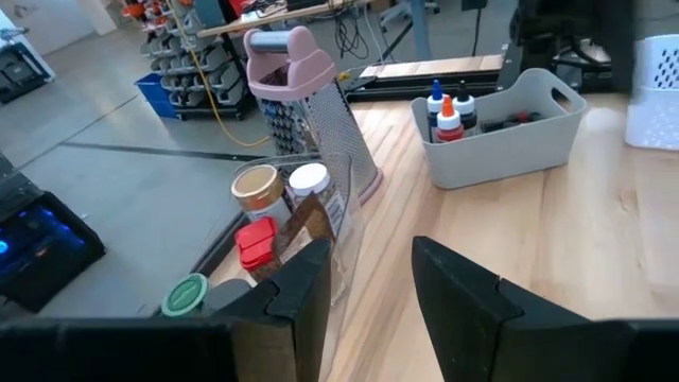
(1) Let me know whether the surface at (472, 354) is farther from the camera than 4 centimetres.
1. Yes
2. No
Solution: 1
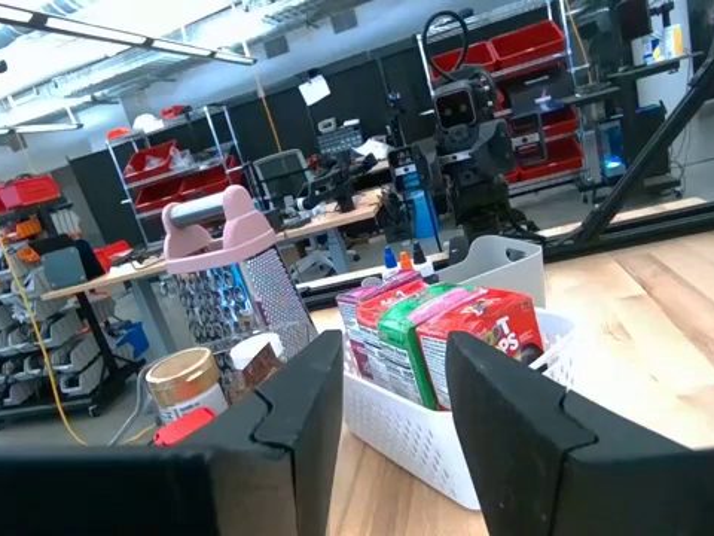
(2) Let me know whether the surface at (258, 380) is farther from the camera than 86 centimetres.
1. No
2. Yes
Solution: 1
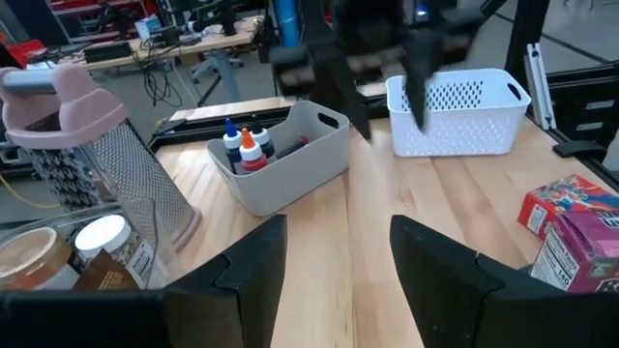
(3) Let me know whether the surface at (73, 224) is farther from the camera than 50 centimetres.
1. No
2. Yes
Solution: 1
